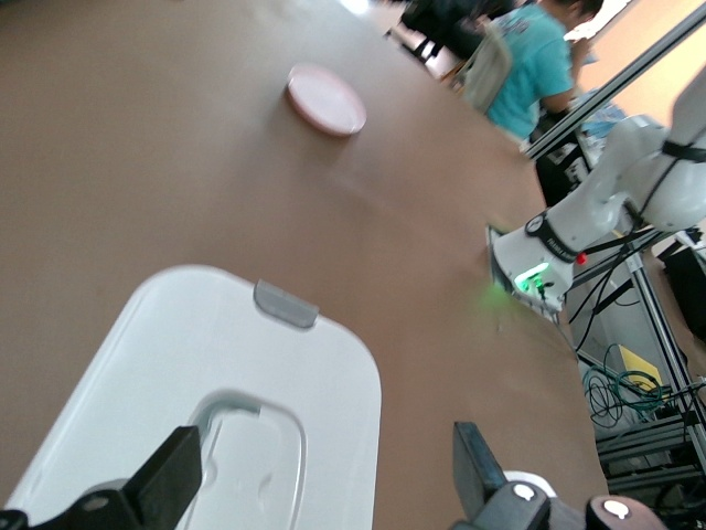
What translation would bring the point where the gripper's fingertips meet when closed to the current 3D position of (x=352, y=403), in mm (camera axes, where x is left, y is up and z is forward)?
(-7, -57, 218)

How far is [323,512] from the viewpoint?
321 millimetres

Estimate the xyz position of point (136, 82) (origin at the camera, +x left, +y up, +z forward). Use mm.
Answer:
(342, 292, 659)

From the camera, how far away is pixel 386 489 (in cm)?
53.5

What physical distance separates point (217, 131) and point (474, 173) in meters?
0.758

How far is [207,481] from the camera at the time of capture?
28.8cm

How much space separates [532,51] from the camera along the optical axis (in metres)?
1.890

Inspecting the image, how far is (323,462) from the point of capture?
1.117 feet

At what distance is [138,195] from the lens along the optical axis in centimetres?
55.6

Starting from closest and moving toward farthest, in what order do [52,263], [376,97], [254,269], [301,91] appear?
1. [52,263]
2. [254,269]
3. [301,91]
4. [376,97]

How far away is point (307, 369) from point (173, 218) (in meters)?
0.320

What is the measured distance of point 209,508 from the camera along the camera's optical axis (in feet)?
0.922

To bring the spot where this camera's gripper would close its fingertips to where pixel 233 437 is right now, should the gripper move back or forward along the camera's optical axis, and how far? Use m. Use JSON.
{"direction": "forward", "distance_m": 0.148}

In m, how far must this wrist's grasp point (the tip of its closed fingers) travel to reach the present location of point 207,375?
0.192

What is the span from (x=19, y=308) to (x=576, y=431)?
0.912 metres

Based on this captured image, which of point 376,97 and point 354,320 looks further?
point 376,97

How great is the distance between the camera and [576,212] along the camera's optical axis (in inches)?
33.81

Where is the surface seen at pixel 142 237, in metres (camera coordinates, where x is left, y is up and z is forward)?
(0.266, 0.040, 0.529)

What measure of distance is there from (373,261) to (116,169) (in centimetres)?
41.5

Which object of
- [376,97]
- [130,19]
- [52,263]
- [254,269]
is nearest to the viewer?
[52,263]

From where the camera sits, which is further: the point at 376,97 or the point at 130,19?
the point at 376,97

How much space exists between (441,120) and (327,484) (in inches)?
45.58

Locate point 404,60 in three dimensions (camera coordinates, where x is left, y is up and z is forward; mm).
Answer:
(-154, 676, 1372)

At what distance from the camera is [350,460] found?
354mm

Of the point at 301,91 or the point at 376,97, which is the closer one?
the point at 301,91

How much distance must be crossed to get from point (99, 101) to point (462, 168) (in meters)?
0.875

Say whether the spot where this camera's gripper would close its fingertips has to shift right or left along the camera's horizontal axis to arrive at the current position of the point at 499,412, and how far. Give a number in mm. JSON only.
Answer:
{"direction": "right", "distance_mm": 256}
